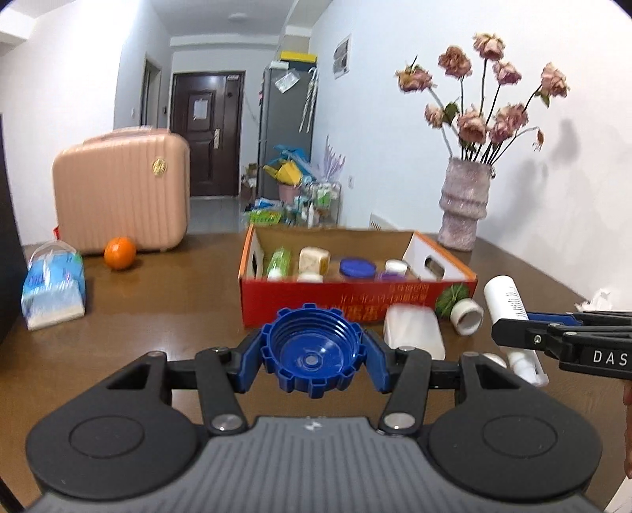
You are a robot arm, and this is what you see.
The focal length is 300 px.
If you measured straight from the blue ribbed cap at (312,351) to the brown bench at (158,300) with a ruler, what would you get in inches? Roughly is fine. 13
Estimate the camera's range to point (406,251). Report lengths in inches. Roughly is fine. 23
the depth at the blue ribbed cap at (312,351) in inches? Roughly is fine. 6
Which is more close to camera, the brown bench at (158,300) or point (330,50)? brown bench at (158,300)
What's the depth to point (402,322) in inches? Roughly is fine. 13
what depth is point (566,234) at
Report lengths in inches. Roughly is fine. 22
